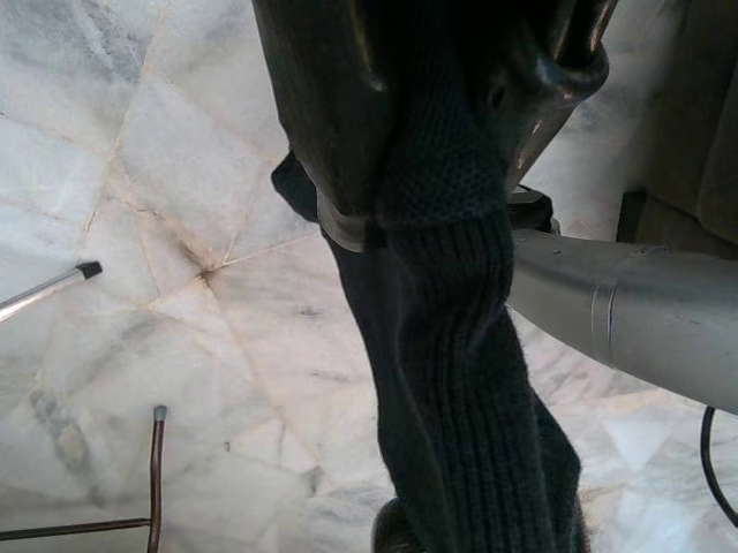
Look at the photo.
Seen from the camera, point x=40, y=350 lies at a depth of 90 centimetres.
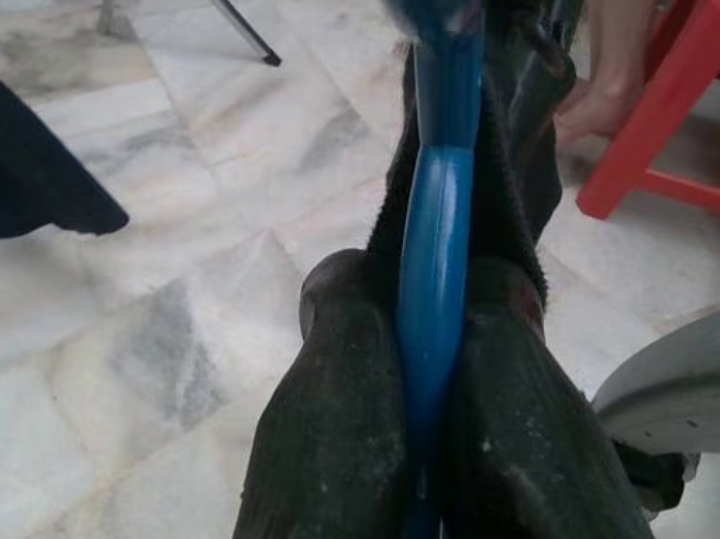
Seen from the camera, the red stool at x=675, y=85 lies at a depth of 79 centimetres.
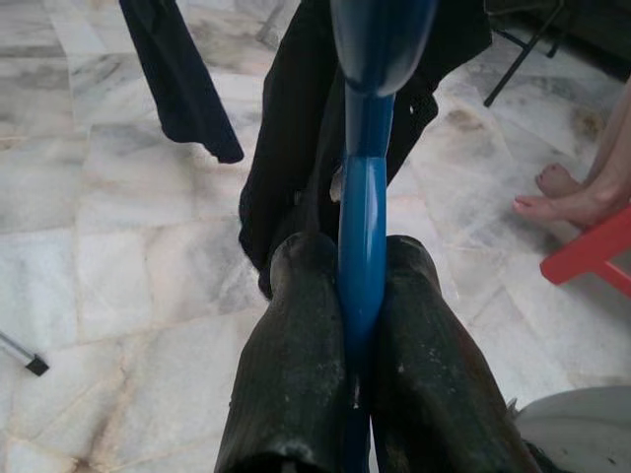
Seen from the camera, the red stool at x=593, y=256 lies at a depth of 85 centimetres.
